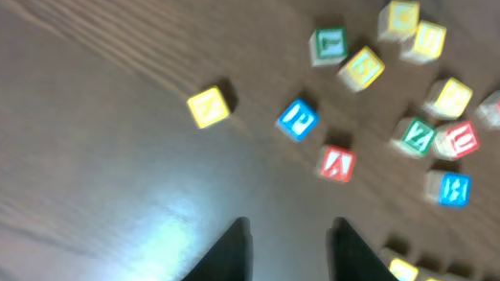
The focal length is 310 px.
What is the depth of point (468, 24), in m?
0.35
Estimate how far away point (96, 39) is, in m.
0.32
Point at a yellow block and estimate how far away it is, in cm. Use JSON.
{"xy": [456, 94], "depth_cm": 31.8}
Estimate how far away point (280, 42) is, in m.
0.33
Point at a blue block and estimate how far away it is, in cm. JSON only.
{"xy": [299, 119], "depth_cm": 30.4}
